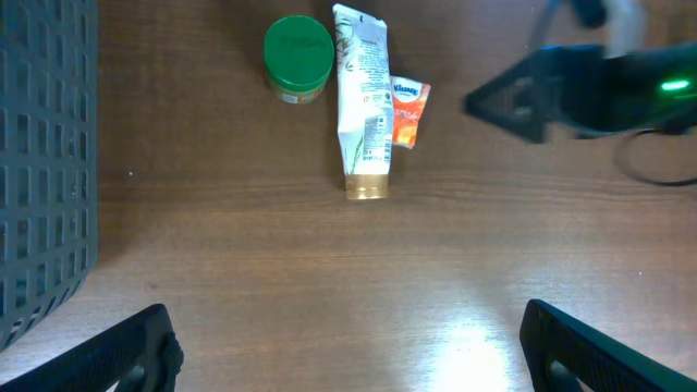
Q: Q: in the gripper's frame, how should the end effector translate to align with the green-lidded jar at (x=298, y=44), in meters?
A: 0.047 m to the left, 0.055 m up.
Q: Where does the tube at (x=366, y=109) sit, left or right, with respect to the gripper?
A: Right.
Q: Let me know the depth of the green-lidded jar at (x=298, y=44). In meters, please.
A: 0.329 m.
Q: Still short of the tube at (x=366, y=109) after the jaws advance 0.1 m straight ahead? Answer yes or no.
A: Yes.
